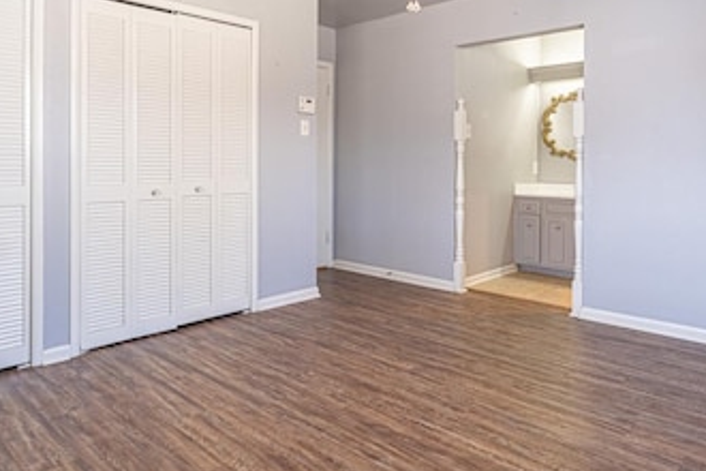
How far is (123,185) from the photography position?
10.8 feet

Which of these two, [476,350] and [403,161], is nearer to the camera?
[476,350]

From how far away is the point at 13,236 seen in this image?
2899 mm

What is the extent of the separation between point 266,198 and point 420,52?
2021 millimetres

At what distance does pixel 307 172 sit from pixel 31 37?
2182 millimetres

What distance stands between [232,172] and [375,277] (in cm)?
208

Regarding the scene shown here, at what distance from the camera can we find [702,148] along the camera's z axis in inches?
136

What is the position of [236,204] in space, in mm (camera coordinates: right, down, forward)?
(-854, -249, 3950)

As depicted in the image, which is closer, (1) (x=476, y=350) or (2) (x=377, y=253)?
(1) (x=476, y=350)

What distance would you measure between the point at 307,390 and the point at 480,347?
121 cm

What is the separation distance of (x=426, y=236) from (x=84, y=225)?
2.94 m

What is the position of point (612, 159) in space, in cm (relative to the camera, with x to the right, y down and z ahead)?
(182, -56, 384)

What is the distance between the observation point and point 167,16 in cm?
336

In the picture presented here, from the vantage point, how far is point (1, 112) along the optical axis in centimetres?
276

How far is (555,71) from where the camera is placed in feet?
17.9

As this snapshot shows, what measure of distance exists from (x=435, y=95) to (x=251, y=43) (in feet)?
5.82

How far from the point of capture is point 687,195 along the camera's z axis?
3.56 metres

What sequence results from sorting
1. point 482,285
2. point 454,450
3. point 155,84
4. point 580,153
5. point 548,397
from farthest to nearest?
point 482,285, point 580,153, point 155,84, point 548,397, point 454,450

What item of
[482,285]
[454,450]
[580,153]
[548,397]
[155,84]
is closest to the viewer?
[454,450]

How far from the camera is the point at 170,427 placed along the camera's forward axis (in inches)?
94.8

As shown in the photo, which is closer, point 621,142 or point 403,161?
point 621,142

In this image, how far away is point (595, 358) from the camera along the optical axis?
330 cm

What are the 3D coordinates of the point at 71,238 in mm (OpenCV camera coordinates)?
(-1620, 1, 3106)
